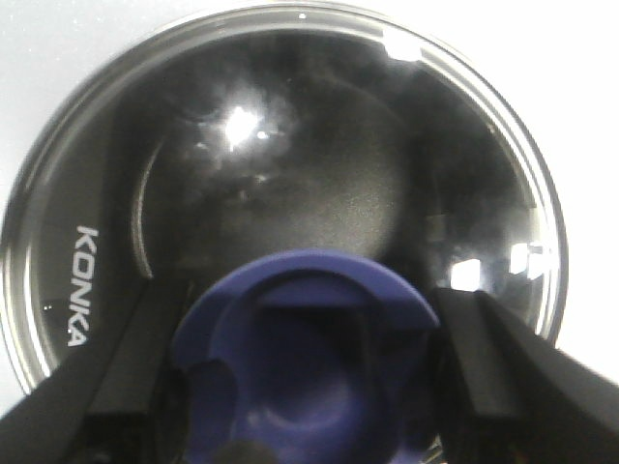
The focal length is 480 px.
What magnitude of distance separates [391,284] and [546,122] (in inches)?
6.77

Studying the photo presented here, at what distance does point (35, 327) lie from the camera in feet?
0.450

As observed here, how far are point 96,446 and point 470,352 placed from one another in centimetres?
7.0

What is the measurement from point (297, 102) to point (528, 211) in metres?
0.103

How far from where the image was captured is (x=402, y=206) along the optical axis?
0.732ft

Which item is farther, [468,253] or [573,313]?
[573,313]

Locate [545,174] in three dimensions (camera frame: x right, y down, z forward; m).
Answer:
(0.085, -0.014, 0.172)

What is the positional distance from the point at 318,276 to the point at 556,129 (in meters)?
0.182

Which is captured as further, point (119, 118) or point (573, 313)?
point (573, 313)

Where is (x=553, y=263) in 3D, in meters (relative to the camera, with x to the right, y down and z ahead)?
(0.077, 0.016, 0.151)

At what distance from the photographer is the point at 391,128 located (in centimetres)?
21.2

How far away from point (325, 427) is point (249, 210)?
12.8 centimetres

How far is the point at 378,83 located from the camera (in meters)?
0.197

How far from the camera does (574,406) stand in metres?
0.076

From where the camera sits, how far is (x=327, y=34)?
0.142 m

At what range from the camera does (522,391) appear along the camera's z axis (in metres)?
0.087

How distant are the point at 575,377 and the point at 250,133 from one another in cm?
16.0

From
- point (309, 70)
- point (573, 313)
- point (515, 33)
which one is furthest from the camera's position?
point (573, 313)

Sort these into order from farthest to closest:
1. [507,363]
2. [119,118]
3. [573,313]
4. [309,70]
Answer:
[573,313] → [309,70] → [119,118] → [507,363]

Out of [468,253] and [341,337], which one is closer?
[341,337]

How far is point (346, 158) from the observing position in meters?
0.217

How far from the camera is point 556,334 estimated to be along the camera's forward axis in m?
0.169

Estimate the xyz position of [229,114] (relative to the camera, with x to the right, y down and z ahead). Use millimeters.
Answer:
(-35, -42, 206)
